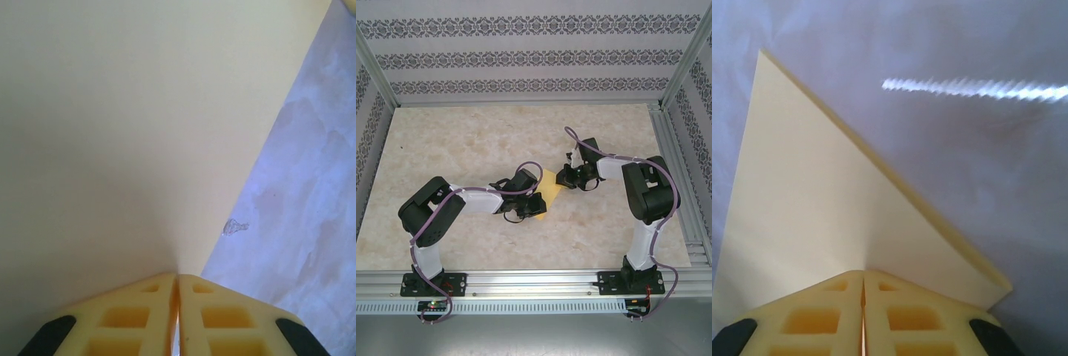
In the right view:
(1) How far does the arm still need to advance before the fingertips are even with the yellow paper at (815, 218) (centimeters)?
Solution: 1.7 cm
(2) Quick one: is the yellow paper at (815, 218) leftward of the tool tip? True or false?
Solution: True
